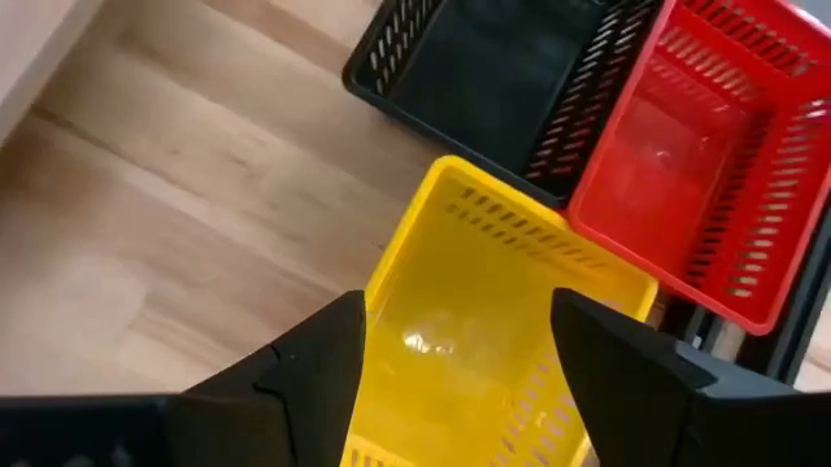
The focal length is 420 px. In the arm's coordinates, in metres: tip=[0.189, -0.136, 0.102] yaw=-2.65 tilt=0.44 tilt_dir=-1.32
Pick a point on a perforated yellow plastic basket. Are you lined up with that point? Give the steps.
Perforated yellow plastic basket: at (494, 326)
Going straight down, the gripper lands at: (419, 283)
Offset right in the image ≈ 0.041 m
Offset up in the image ≈ -0.024 m
Image right, in the arm's axes = (cos(yaw), sin(yaw)) = (cos(-2.65), sin(-2.65)) = (-0.882, -0.472)
Image up, in the arm's axes = (-sin(yaw), cos(yaw)) = (0.472, -0.882)
Move = offset right * image right + offset up * image up = 0.041 * (-0.882, -0.472) + (-0.024) * (0.472, -0.882) = (-0.047, 0.002) m
New position = tip + move = (0.189, -0.136) + (-0.047, 0.002) = (0.142, -0.134) m
Length of the move = sqrt((-0.047)^2 + 0.002^2) = 0.047 m
Lined up (within 0.02 m)? 0.047 >= 0.02, so no
